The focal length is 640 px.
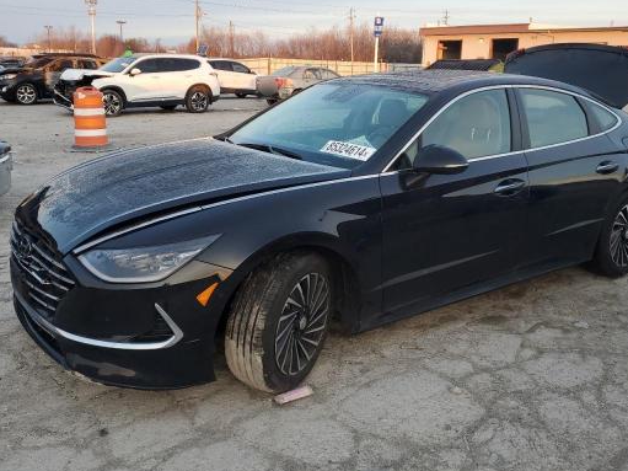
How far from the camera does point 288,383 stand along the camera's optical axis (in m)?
3.19

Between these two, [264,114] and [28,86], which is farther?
[28,86]

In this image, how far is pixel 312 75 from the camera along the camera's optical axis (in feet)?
73.0

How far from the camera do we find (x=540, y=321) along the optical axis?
4209 mm

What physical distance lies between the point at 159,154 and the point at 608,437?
2.86 m

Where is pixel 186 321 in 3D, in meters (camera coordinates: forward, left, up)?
(2.79, 0.55, -0.37)

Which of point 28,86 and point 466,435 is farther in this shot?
point 28,86

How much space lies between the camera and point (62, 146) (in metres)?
11.0

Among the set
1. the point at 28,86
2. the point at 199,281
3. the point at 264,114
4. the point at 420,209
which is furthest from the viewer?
the point at 28,86

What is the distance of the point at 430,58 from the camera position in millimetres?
61251

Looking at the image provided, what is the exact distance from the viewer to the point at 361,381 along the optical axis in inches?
134

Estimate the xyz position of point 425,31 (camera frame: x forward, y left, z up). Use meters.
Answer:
(61.02, -10.87, 19.83)

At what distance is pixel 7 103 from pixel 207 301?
20.6 m

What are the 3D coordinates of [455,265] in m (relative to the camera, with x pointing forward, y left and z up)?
(3.73, -0.83, -0.17)

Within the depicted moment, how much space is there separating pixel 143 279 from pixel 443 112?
198cm

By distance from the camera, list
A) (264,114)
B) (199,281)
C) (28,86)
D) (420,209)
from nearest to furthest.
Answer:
(199,281)
(420,209)
(264,114)
(28,86)

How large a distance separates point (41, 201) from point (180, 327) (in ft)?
4.02

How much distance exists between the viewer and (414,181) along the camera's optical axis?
342 centimetres

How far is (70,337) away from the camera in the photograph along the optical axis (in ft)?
9.22

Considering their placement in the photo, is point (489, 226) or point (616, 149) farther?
point (616, 149)

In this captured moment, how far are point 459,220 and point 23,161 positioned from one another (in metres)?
7.85

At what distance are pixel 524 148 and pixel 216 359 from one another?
232cm

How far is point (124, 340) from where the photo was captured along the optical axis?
276 centimetres
